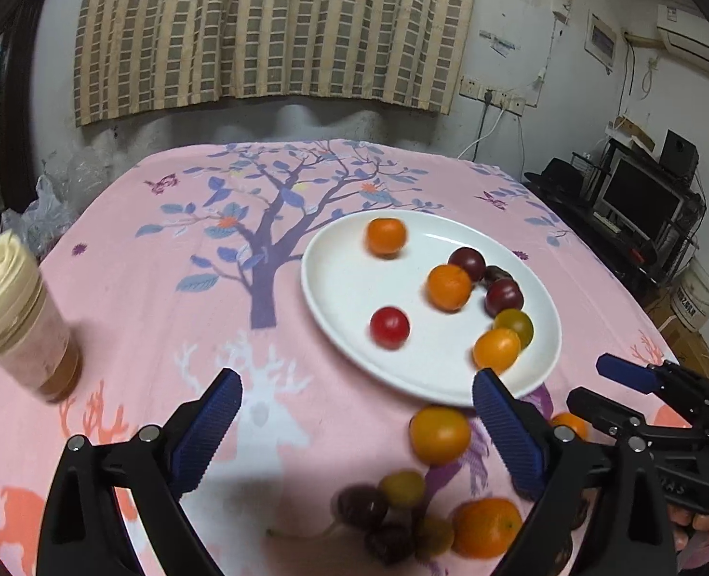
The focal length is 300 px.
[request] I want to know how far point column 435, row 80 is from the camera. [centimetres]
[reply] The range from the camera to point column 435, row 80 is 80.8 centimetres.
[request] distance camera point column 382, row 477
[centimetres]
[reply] Relative to the camera, point column 382, row 477 sits at a depth of 15.9 centimetres.
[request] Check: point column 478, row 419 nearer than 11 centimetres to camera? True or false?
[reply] False
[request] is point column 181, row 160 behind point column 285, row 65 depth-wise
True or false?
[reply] False
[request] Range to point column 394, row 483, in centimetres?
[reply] The camera's distance to point column 394, row 483 comes out to 14.0 centimetres.
